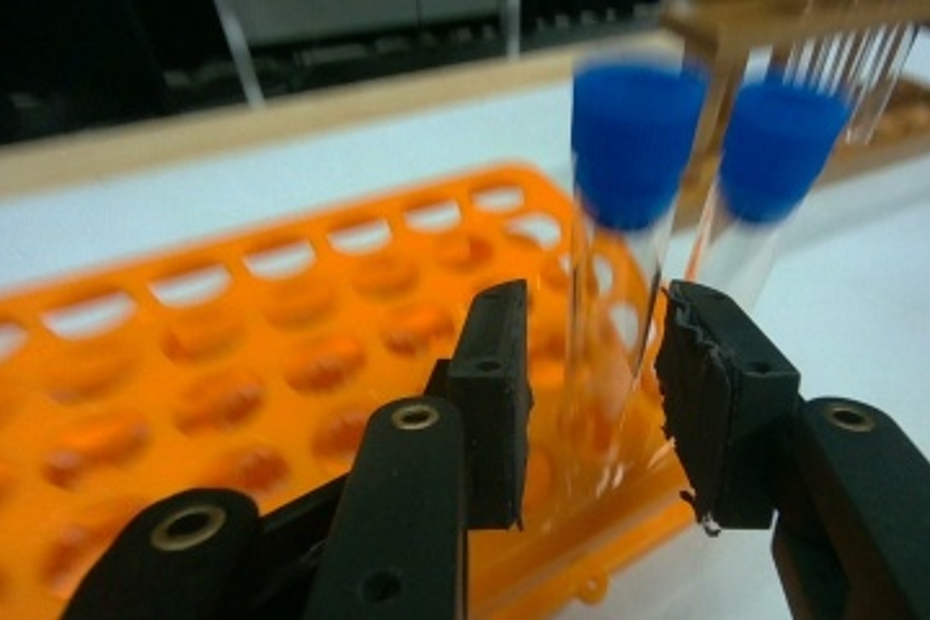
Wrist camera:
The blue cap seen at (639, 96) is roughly 1.4 cm across.
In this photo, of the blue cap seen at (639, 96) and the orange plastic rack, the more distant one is the orange plastic rack.
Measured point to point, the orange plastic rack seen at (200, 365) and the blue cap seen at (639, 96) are 11.6 cm apart.
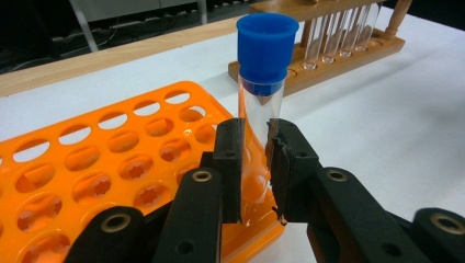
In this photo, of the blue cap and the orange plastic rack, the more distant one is the orange plastic rack.
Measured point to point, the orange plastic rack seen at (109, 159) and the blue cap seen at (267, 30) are 11.1 cm apart.
